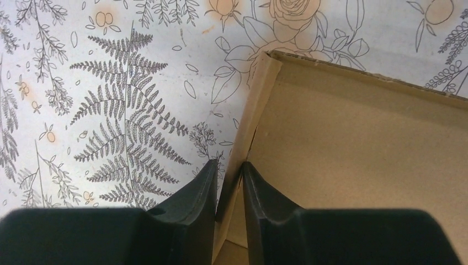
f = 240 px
[request] Quick one: fingertip distance to the box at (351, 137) (centimeters)? A rough figure will do. Just the number.
[reply] 7
